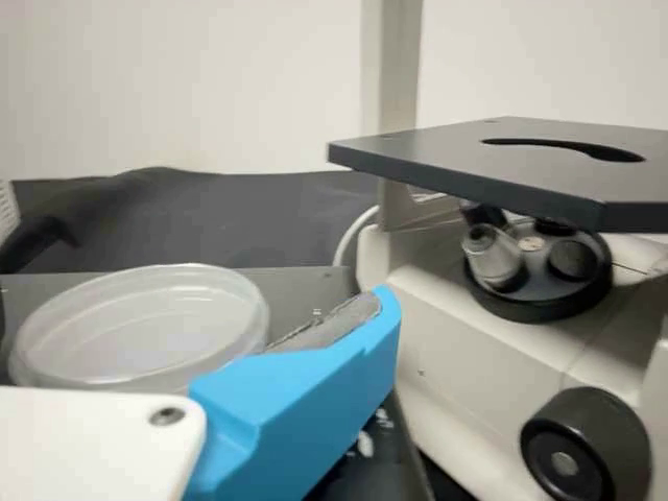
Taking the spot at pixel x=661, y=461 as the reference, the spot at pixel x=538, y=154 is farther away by 4.5 cm.
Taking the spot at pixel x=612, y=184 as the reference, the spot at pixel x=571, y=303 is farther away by 6.4 cm.
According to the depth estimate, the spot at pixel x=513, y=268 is 23.5 cm from the camera.
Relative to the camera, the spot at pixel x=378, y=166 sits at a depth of 24.1 cm.
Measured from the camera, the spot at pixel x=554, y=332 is 23.5 cm away.
